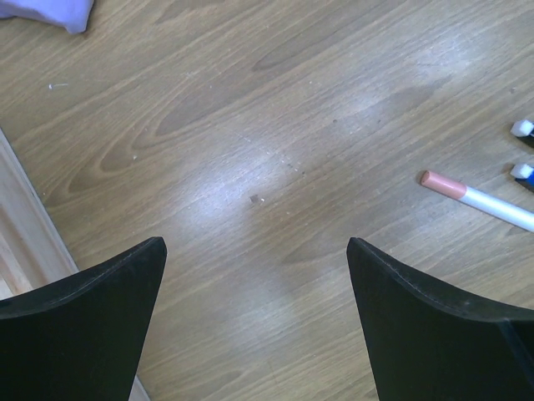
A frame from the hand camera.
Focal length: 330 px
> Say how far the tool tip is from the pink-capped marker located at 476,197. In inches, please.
7.5 in
